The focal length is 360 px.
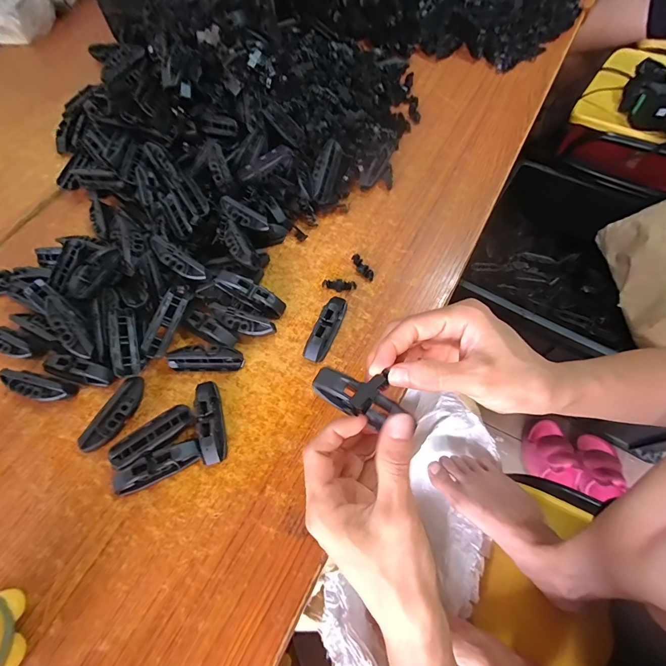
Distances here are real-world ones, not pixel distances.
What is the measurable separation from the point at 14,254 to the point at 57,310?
6.28 inches

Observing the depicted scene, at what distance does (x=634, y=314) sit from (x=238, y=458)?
2.616 feet

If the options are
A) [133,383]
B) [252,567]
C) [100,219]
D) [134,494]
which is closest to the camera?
[252,567]

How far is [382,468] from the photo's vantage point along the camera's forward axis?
200mm

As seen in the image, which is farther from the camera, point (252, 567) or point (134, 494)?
point (134, 494)

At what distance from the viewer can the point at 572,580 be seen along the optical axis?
13.91 inches

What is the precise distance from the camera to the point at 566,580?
360 millimetres

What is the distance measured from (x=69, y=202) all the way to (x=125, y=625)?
47.6cm

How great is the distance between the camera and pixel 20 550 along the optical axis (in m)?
0.29

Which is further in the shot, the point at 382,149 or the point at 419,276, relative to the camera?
the point at 382,149

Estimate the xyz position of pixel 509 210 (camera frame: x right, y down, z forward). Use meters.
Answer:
(0.433, -0.300, 0.891)

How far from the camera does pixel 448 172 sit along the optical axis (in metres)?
0.46

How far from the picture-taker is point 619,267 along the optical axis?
767 millimetres

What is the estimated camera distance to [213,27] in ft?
1.48

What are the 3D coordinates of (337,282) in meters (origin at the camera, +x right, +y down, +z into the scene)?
(0.005, -0.054, 0.386)

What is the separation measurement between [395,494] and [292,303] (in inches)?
9.29

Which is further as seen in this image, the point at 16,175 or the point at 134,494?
the point at 16,175

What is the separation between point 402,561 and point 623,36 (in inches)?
53.74

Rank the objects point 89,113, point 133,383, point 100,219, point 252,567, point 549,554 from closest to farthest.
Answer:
point 252,567 → point 133,383 → point 549,554 → point 100,219 → point 89,113

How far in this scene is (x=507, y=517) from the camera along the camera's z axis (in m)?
0.42

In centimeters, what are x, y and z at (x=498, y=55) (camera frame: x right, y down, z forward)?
(25.2, -42.1, 54.9)

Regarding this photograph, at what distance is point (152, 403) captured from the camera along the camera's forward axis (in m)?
0.34

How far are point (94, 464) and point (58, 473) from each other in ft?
0.11
